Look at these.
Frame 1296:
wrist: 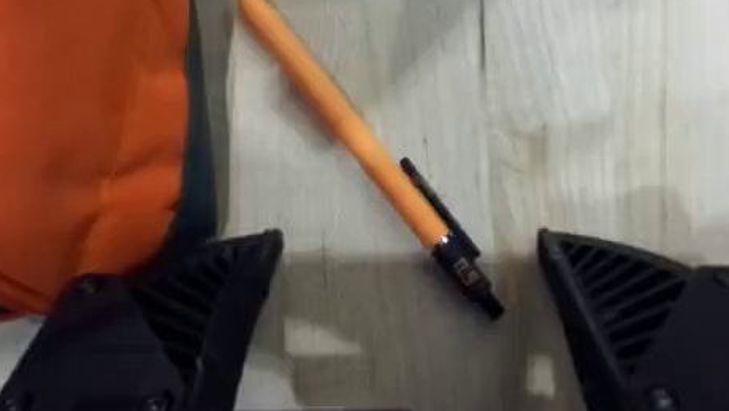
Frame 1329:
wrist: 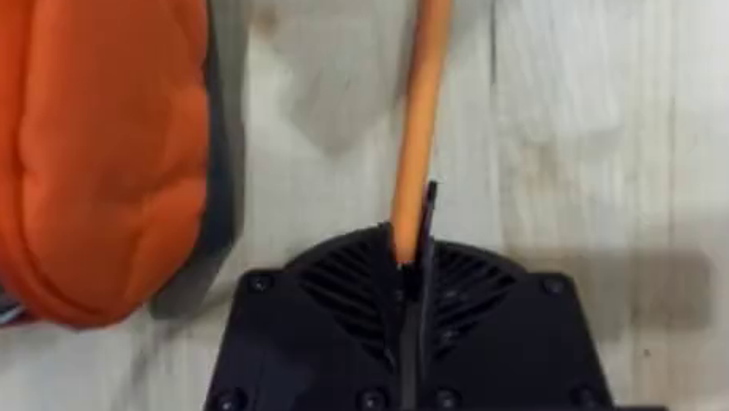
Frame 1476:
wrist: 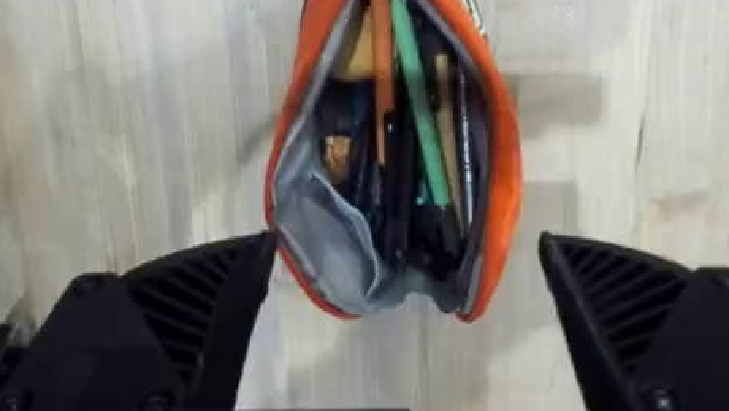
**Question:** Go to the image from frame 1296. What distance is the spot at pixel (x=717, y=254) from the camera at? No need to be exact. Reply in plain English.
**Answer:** I'd say 202 millimeters.

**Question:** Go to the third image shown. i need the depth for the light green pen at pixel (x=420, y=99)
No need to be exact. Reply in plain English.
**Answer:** That's 307 millimeters.

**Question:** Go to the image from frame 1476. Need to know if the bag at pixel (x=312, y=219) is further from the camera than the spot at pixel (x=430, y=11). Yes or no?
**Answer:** yes

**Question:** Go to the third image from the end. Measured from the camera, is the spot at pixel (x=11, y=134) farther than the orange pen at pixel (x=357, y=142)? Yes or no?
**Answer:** no

